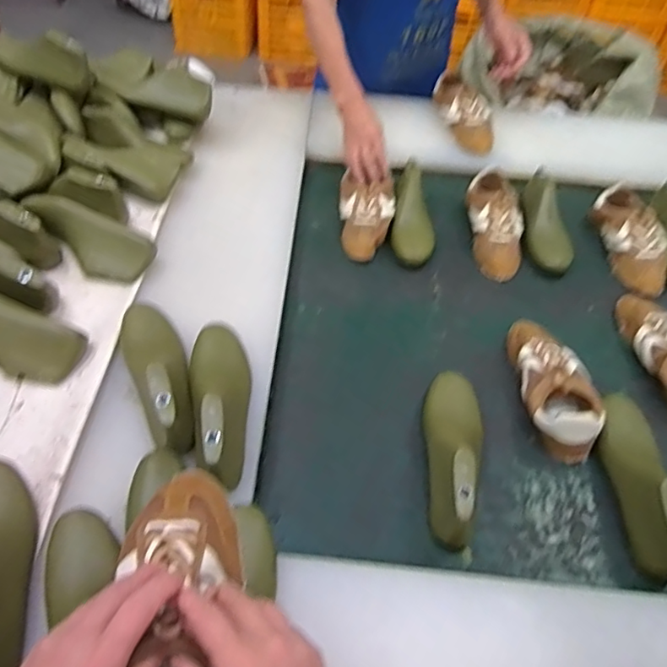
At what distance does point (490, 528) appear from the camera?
74.9 centimetres

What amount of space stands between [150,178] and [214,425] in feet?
1.866

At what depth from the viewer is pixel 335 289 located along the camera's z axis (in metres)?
1.007

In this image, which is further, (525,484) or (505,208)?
(505,208)

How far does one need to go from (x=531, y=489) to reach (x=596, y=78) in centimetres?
151.9

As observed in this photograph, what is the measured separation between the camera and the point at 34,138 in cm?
100.0

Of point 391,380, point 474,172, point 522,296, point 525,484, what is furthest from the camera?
point 474,172

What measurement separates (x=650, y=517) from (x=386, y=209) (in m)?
0.650

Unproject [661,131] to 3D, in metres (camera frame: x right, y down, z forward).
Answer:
(0.807, -0.499, 1.425)

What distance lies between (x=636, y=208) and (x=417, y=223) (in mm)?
412

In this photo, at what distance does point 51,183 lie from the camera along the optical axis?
948mm

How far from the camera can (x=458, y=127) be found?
1236 mm

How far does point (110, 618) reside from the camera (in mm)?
341

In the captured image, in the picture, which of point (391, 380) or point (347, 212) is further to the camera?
point (347, 212)

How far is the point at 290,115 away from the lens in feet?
4.330

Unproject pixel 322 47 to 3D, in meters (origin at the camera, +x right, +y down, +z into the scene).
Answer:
(-0.023, -0.560, 1.098)

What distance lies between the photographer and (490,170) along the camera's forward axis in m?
1.144

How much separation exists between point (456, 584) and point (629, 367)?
1.617ft

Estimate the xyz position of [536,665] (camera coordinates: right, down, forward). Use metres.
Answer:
(0.209, 0.342, 0.608)

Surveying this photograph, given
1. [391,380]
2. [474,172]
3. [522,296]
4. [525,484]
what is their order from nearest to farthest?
[525,484] < [391,380] < [522,296] < [474,172]

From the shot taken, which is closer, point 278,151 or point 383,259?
point 383,259

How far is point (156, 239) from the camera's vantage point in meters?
0.968

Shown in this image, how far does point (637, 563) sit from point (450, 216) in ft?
2.224
